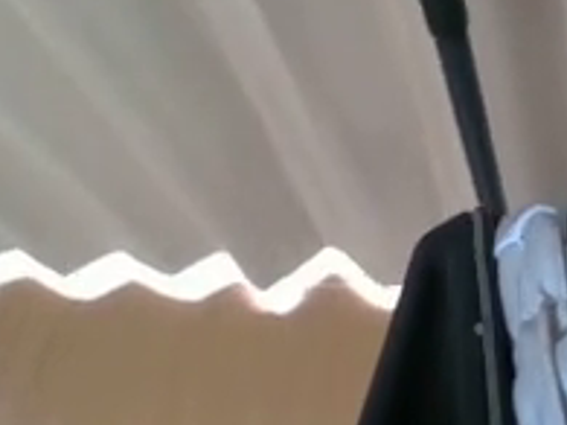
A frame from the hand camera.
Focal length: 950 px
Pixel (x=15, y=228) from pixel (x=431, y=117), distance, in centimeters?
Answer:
It's about 71.9 cm.
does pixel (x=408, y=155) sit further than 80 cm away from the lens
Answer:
Yep.
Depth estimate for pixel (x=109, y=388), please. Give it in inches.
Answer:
That's 60.8 in.
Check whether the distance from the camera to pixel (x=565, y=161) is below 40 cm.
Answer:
Nope.
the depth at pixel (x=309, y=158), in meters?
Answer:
1.169 m from the camera.
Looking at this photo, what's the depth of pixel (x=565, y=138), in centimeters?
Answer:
About 102.3 cm.
